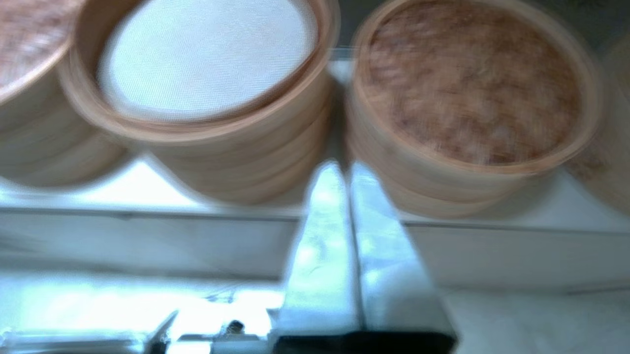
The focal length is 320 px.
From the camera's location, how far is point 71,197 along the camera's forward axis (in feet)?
1.438

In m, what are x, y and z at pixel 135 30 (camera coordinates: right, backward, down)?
(-0.210, -0.365, -0.171)

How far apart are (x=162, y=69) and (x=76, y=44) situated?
0.091 metres

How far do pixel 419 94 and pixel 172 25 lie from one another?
294mm

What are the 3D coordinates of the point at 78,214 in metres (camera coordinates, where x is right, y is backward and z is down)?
(-0.341, -0.453, 0.051)

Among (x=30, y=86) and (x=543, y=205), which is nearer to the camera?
(x=30, y=86)

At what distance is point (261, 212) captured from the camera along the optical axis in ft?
1.439

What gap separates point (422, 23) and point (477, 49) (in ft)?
0.243

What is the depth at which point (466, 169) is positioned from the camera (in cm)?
32.0

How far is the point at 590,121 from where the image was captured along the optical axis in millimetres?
321

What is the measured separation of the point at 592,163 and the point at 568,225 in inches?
3.58

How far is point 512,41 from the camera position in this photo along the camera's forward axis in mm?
370

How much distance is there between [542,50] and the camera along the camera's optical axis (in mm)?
365

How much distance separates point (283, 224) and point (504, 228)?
1.030 feet

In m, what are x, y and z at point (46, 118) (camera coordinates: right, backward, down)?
(-0.309, -0.360, -0.068)

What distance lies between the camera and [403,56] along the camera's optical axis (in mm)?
376

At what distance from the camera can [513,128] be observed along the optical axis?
0.333 metres

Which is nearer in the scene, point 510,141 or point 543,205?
point 510,141

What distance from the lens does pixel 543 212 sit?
0.453 metres

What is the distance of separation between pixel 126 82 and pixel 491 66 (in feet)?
1.324
